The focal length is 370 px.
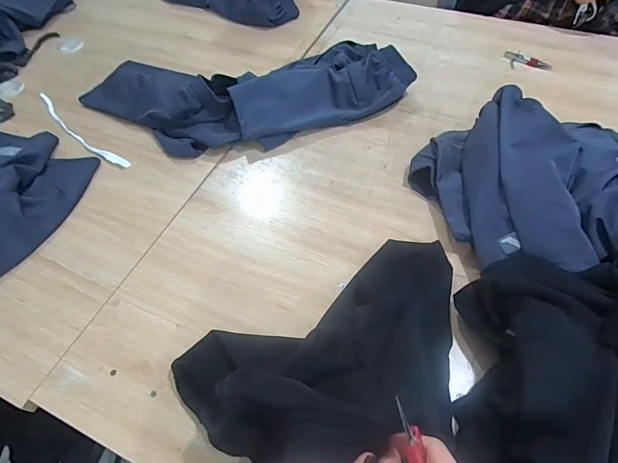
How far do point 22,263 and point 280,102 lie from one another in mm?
525

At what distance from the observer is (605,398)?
0.346m

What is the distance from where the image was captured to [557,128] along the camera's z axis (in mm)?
551

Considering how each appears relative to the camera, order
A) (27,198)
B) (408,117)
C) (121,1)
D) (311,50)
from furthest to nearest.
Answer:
1. (121,1)
2. (311,50)
3. (408,117)
4. (27,198)

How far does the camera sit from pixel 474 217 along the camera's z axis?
55.7cm

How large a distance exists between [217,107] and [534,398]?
66.9cm

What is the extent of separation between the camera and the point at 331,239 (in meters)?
0.607

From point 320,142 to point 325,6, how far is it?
522 millimetres

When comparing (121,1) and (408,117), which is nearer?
(408,117)

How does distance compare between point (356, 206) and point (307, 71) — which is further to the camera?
point (307, 71)

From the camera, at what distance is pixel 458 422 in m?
0.446

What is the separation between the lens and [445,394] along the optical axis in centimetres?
43.6

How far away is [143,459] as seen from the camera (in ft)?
1.442

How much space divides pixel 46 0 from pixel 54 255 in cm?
83.4

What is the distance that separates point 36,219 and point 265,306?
421 mm

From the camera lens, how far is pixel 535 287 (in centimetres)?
44.1

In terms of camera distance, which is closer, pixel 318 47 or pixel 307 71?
pixel 307 71

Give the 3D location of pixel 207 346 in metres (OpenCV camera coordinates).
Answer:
(-0.137, 0.156, 0.504)

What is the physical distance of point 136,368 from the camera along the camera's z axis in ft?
1.634

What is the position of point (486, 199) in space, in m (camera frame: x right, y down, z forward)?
(0.265, -0.047, 0.556)

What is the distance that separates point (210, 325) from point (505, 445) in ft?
1.238

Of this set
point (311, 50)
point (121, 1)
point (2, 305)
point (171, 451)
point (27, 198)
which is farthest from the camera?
point (121, 1)

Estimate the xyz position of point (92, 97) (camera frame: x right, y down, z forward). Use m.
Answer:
(-0.481, -0.297, 0.829)
